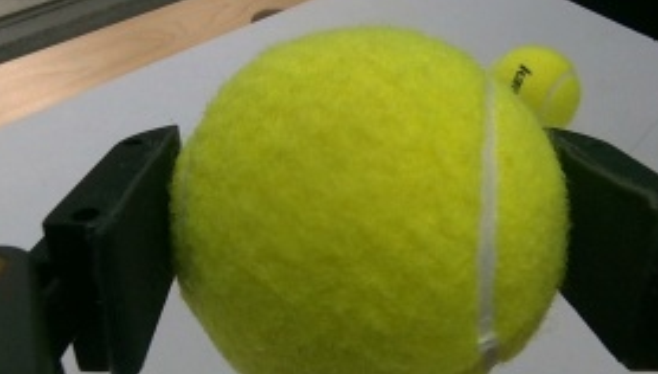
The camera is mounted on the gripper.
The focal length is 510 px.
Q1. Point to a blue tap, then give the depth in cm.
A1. I don't see any blue tap in this image.

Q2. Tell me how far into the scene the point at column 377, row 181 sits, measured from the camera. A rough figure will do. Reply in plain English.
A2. Depth: 7 cm.

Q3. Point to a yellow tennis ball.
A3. column 368, row 216

